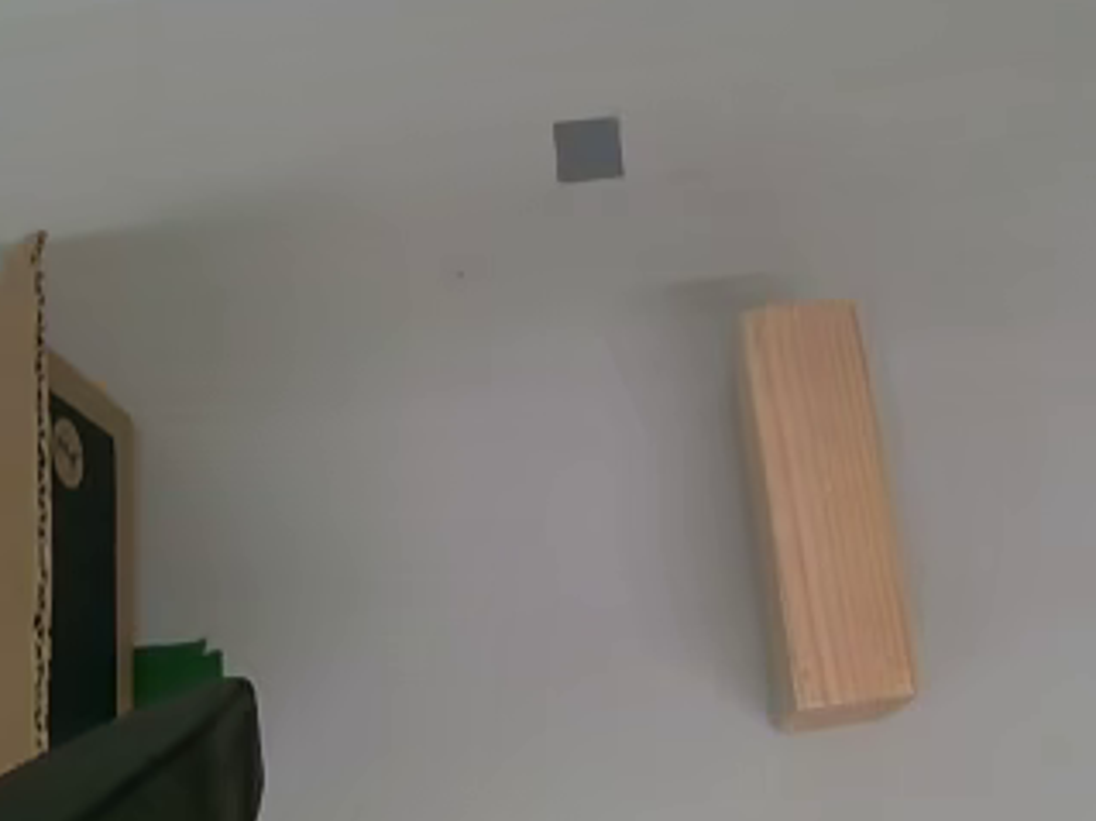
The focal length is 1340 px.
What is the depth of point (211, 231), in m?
0.488
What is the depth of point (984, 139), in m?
0.491
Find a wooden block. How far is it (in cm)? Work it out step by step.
Position in the image: (843, 630)
Edge pixels: (802, 302), (849, 718)
Size in pixels = √((849 − 802)² + (718 − 302)²) = 419 px
Real size ≈ 12.6 cm
Depth = focal length × real size / size in pixels = 1340 × 12.6 / 419 = 40.3 cm
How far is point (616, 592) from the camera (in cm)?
45.0
